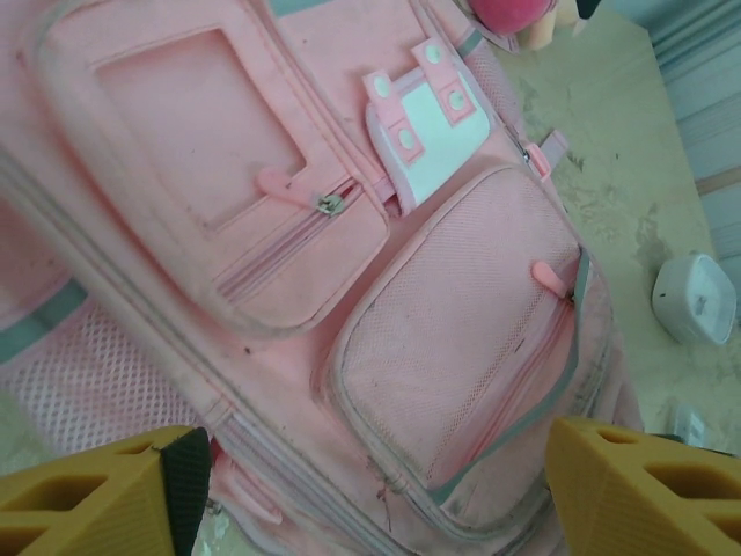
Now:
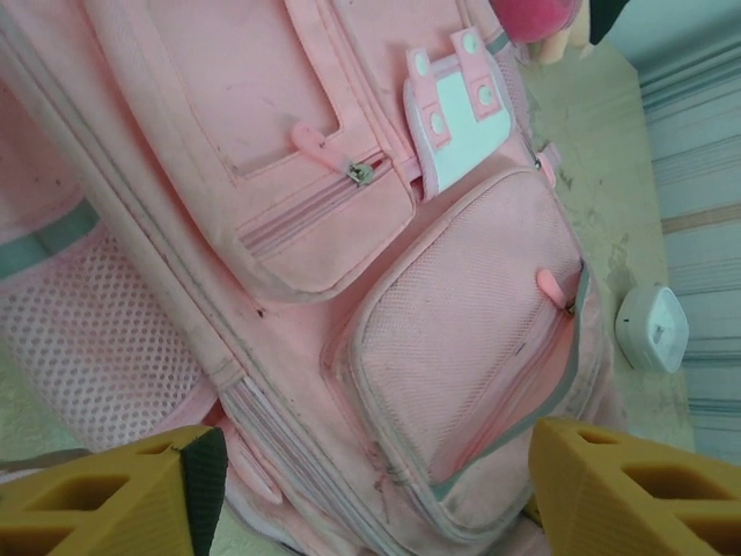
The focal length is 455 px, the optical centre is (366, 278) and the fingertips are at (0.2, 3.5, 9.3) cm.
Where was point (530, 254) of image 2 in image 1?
[522, 249]
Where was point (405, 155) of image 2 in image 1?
[377, 177]
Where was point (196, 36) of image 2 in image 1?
[156, 111]
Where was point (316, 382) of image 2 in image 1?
[309, 406]
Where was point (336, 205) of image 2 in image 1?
[309, 239]
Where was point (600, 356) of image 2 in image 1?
[609, 340]
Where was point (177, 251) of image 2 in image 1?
[159, 311]
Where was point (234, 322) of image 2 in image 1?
[220, 365]
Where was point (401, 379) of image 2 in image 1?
[389, 393]
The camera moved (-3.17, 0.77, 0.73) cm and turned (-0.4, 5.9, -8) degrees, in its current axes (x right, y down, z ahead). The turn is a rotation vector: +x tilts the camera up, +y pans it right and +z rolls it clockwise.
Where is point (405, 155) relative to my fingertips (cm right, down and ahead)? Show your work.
Match in image 1: (377, 177)
Lens distortion: small
Corrected for the turn = (377, 177) rotated by (0.4, -5.9, 8) degrees = (344, 173)
Parallax in x = 344 - 405 = -61 px
Pixels from centre = 344 - 366 = -22 px
Depth = (focal length × move right - pixels from centre × move ahead) / parallax = (455 × (-3.17) - (-22) × 0.73) / (-61) = (-1442.35 - (-16.06)) / (-61) = -1426.29 / (-61) = 23.4 cm
Right of the camera = (x - centre x) × depth / focal length = (405 - 366) × 23.4 / 455 = 2.0 cm
Down from the camera = (y - centre y) × depth / focal length = (155 - 278) × 23.4 / 455 = -6.3 cm
Offset = (right, down, depth) - fingertips = (2.0, -6.3, 23.4) - (0.2, 3.5, 9.3) = (1.8, -9.8, 14.1) cm
Would the fingertips close on that exact spot? no
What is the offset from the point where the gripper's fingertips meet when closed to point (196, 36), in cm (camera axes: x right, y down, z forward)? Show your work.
Match in image 1: (156, 111)
Lens distortion: small
Corrected for the turn = (156, 111) rotated by (0.4, -5.9, 8) degrees = (123, 66)
Parallax in x = 123 - 196 = -73 px
Pixels from centre = 123 - 366 = -243 px
Depth = (focal length × move right - pixels from centre × move ahead) / parallax = (455 × (-3.17) - (-243) × 0.73) / (-73) = (-1442.35 - (-177.39)) / (-73) = -1264.96 / (-73) = 17.3 cm
Right of the camera ≈ -6.6 cm
Down from the camera ≈ -9.3 cm
Offset = (right, down, depth) - fingertips = (-6.6, -9.3, 17.3) - (0.2, 3.5, 9.3) = (-6.8, -12.8, 8.0) cm
Would the fingertips close on that exact spot? no
